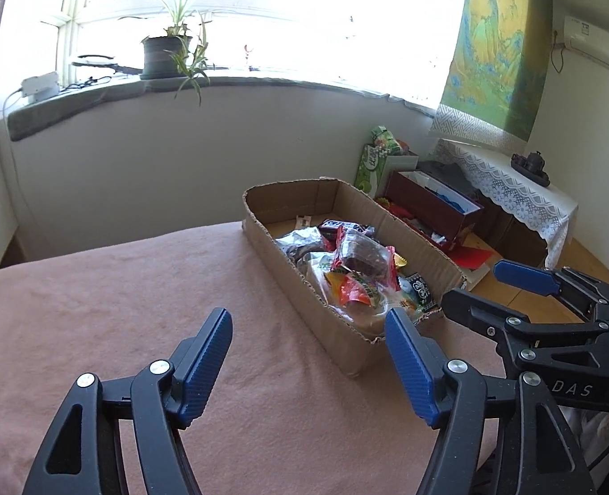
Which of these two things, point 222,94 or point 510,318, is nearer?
point 510,318

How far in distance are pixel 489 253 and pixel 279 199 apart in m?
0.786

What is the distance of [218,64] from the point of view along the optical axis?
1.127 metres

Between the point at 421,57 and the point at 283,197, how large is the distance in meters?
2.039

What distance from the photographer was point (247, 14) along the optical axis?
1014 millimetres

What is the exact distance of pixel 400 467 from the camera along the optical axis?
0.160 meters

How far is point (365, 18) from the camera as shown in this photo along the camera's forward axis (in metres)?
1.275

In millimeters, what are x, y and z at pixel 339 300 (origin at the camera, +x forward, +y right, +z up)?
(238, 30, -47)

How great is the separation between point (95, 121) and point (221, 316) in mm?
684

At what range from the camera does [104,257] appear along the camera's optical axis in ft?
0.969

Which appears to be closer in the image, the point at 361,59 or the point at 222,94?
the point at 222,94

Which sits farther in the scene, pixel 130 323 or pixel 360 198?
pixel 360 198

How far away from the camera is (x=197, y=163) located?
0.687 m

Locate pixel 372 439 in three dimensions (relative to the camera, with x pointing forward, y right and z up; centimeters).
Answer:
(18.0, 5.4, -15.8)

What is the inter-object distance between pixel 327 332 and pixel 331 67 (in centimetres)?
168.0

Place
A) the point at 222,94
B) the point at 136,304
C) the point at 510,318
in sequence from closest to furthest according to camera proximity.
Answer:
the point at 510,318, the point at 136,304, the point at 222,94

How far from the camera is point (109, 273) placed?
27.7 centimetres

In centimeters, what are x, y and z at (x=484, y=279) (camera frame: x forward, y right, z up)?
(80.2, 62.1, -11.6)

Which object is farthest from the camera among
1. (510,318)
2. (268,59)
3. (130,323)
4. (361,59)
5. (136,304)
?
(361,59)

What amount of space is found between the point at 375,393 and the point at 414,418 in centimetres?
4.5

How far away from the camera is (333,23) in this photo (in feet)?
4.035

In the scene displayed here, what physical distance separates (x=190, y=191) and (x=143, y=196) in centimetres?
13.9

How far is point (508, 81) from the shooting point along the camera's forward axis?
3.420 feet
